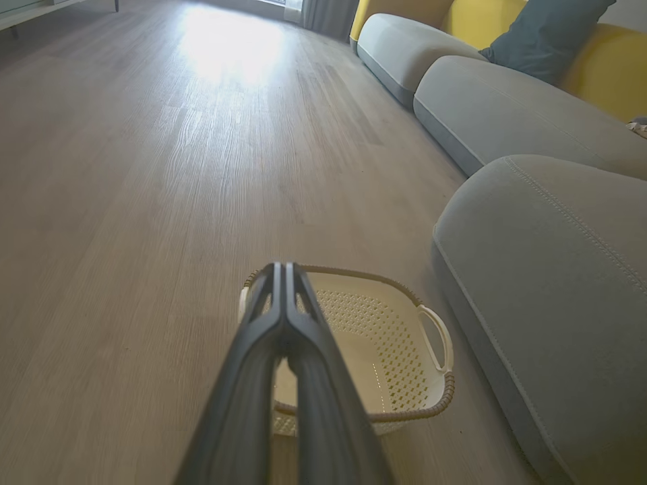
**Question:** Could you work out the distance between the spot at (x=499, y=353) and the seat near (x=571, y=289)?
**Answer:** 0.158 m.

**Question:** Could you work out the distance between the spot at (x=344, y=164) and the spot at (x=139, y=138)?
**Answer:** 0.675 m.

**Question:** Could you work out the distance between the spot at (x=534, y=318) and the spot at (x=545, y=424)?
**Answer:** 0.146 m.

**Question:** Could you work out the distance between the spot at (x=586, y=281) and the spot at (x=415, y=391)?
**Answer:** 0.280 m.

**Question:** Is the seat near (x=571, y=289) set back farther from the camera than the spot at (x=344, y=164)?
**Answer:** No.

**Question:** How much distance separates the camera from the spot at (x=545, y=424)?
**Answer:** 0.485 m.

